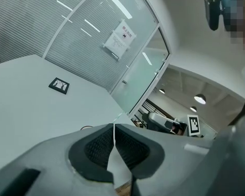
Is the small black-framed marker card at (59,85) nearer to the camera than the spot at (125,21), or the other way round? small black-framed marker card at (59,85)
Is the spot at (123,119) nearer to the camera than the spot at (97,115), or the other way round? spot at (97,115)
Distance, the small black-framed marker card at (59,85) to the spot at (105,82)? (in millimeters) 785
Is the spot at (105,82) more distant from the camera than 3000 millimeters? Nope
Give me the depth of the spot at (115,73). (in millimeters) 1177
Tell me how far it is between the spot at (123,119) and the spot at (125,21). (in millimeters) 1216
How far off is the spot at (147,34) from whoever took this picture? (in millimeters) 1069
